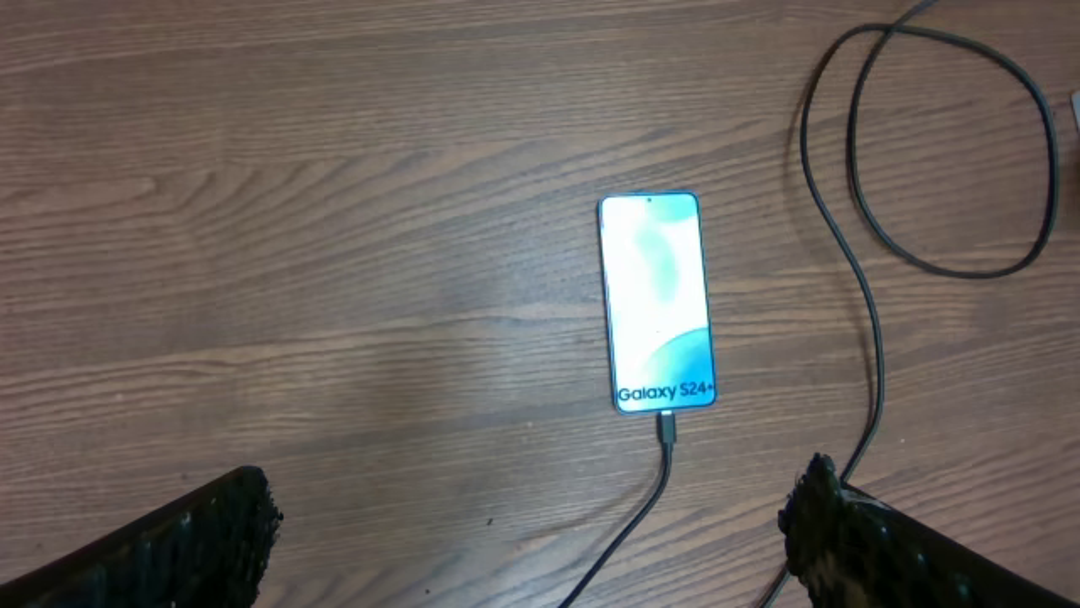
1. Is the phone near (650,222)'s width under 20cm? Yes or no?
yes
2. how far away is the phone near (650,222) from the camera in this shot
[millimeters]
401mm
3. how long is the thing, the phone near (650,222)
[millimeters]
155mm
